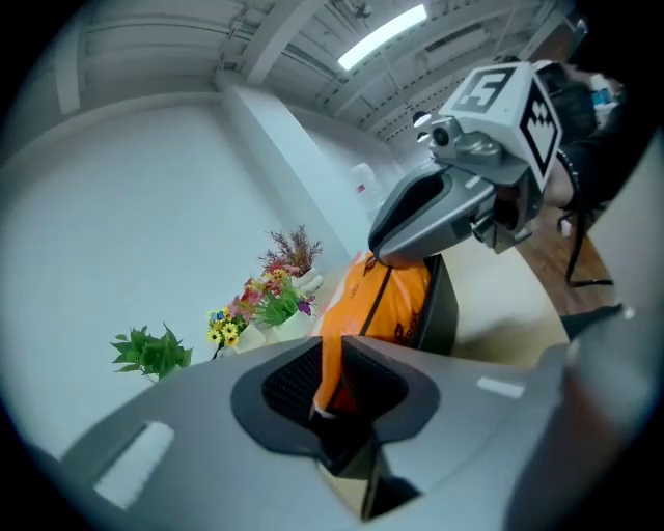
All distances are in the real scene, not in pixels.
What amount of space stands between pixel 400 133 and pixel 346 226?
466.1 centimetres

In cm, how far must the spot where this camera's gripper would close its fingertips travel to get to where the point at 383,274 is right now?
5.8

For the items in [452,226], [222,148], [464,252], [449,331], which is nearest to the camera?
[452,226]

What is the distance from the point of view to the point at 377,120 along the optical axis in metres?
2.980

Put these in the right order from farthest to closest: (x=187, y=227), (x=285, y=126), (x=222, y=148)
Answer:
(x=285, y=126) > (x=222, y=148) > (x=187, y=227)

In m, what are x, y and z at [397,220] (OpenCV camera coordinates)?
(0.069, -0.044, 0.154)

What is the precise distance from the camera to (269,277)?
1.054ft

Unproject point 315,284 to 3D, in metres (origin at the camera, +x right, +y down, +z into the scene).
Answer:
(-0.064, 0.091, 0.627)

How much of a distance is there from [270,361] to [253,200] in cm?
118.4

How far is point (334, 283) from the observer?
602 mm

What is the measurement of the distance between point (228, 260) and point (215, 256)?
0.082 meters

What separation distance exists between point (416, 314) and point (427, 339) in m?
0.022

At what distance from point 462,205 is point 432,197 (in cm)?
5.9

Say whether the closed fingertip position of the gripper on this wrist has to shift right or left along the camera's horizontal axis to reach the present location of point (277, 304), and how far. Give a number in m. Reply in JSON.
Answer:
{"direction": "left", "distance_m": 0.118}

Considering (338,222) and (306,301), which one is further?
(338,222)

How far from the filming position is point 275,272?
1.032 feet

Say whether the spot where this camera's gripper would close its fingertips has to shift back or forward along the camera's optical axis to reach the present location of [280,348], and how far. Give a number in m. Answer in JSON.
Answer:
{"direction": "back", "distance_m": 0.019}

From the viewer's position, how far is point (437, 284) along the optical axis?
130 mm

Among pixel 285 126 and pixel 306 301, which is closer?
pixel 306 301

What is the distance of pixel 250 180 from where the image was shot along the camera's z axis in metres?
1.020

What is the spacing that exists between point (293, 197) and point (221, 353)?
3.409ft

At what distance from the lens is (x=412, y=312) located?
0.114 m

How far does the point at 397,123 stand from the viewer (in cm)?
337.2

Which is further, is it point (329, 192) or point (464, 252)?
point (329, 192)

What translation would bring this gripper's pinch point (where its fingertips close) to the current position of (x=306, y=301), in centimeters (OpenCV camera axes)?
(-5.8, 2.5, 19.6)

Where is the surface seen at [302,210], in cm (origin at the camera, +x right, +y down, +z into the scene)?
(-21.4, -38.6, 110.8)

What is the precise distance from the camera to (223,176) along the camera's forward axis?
88.0cm
